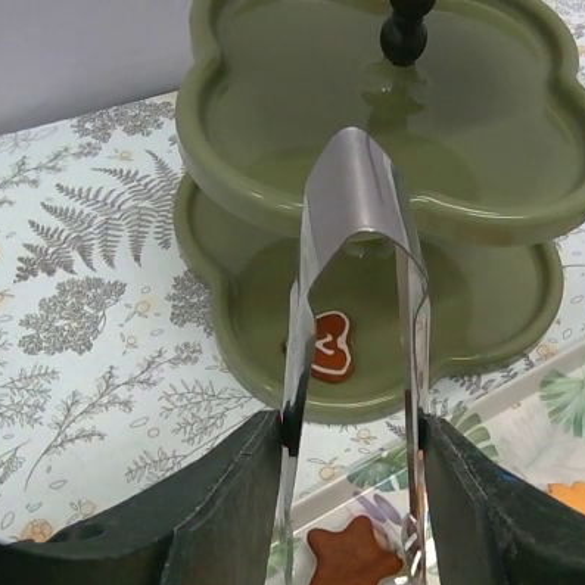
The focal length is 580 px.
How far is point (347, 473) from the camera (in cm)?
32.9
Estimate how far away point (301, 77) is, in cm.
29.9
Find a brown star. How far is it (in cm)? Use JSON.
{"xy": [355, 563], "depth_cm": 30.1}
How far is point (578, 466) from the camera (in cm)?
35.3
